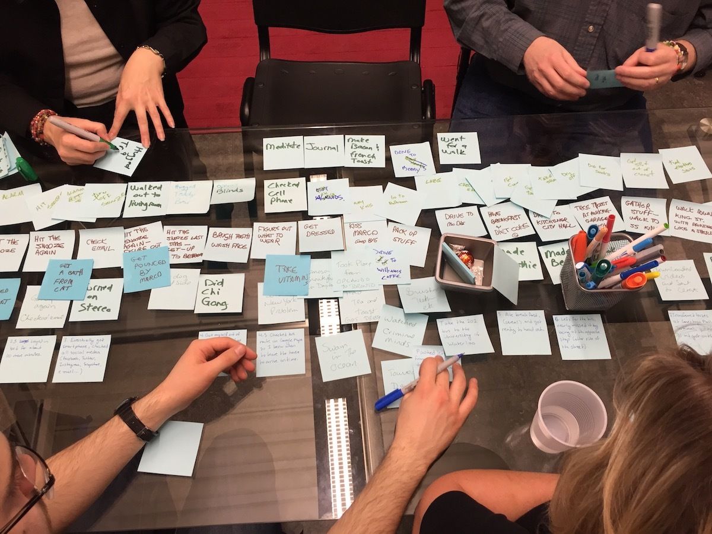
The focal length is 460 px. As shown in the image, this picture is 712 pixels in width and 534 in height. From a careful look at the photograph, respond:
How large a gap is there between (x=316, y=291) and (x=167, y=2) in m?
0.98

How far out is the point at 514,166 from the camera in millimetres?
1147

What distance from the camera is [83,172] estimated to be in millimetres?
1129

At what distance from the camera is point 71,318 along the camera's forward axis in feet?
3.13

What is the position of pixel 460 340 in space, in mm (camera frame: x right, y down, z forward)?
(214, 151, 935)

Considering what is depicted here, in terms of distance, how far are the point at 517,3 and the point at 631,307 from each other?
2.79ft

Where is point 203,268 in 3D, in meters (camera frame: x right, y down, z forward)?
(-0.34, 0.00, 1.02)

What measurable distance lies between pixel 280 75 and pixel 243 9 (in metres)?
1.32

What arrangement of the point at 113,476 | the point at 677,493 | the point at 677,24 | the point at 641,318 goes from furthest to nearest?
1. the point at 677,24
2. the point at 641,318
3. the point at 113,476
4. the point at 677,493

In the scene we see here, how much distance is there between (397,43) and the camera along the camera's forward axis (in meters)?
2.42

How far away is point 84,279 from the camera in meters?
0.99

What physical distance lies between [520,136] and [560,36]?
0.28 metres

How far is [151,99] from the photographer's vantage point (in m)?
1.17

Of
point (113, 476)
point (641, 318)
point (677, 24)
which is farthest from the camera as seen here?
point (677, 24)

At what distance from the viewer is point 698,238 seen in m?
1.06

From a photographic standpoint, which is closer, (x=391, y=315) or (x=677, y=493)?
(x=677, y=493)

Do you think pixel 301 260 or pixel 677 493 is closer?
pixel 677 493

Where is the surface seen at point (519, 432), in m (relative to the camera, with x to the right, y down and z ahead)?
(0.31, 0.31, 0.86)

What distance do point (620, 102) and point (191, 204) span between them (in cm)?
121

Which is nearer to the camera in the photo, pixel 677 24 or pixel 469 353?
pixel 469 353

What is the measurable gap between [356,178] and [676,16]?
2.93 ft

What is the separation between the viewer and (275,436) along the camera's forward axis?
0.86 meters

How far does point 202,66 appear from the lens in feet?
7.67
